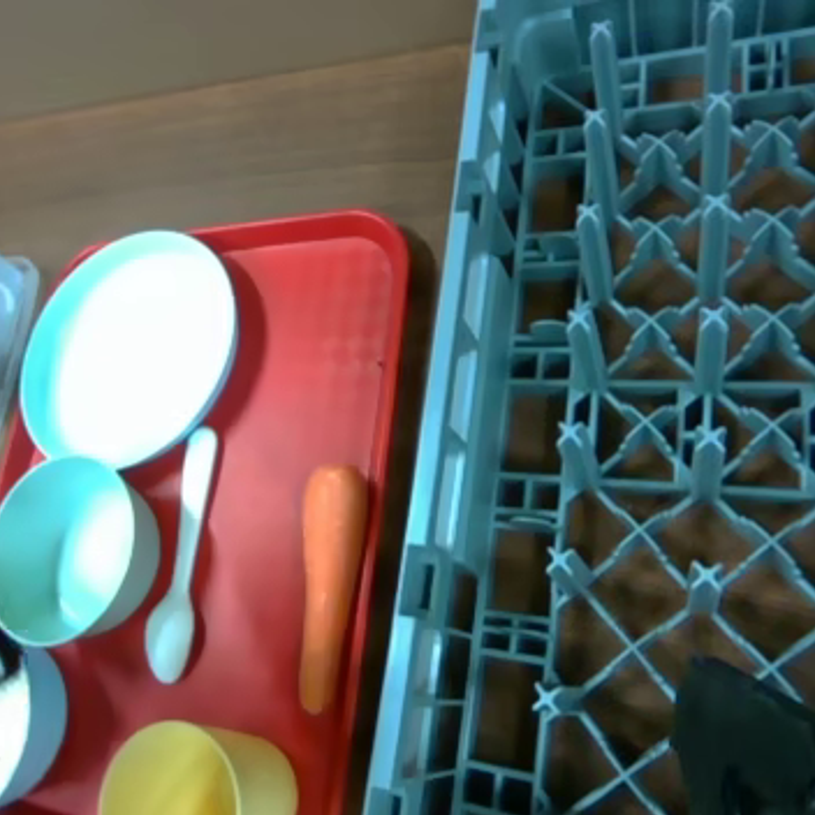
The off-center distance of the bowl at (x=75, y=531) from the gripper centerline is 0.16 m left.
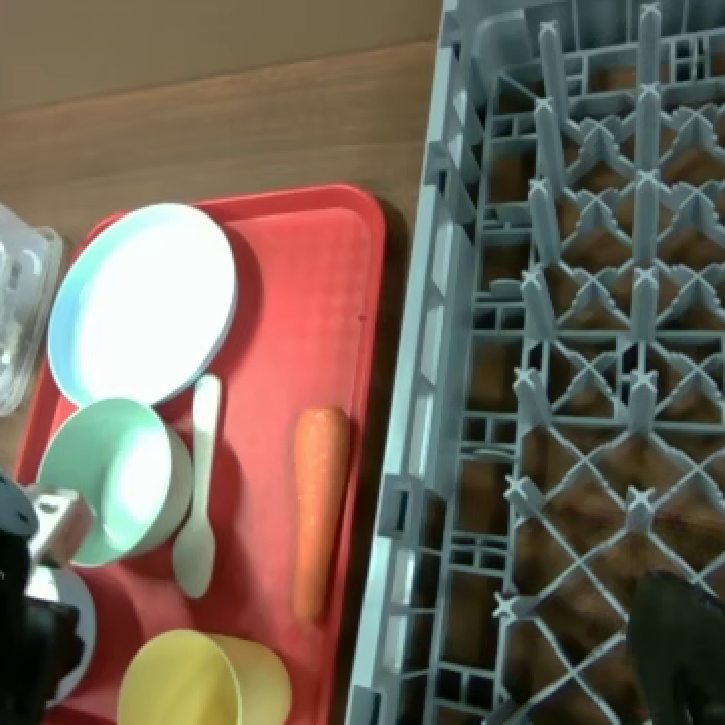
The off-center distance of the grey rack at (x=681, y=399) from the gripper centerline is 0.19 m right.
